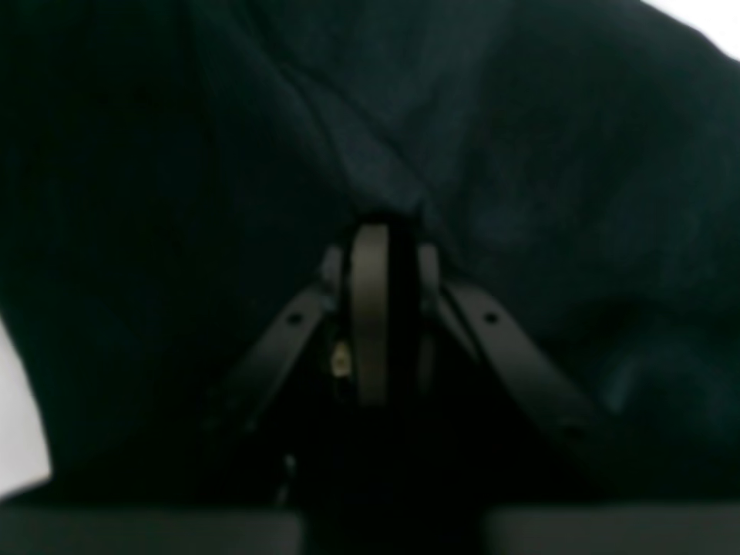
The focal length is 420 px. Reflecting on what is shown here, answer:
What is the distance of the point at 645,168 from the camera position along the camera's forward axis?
0.414 feet

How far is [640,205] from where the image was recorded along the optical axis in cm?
12.6

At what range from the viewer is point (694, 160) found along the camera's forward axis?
0.408 feet

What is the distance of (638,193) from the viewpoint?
12.7 cm

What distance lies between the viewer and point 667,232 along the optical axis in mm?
126

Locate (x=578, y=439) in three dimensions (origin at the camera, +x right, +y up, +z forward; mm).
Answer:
(27, -21, 54)

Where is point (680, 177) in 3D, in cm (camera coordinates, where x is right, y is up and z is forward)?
(9.6, 3.1, 12.5)

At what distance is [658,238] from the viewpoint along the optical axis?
0.414 feet

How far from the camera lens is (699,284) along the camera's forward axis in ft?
0.414

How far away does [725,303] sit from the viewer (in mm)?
125

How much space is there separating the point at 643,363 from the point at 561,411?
88 mm

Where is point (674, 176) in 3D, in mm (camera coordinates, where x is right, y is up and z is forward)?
(95, 31, 125)

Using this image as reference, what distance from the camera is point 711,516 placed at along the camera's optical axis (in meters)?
0.037
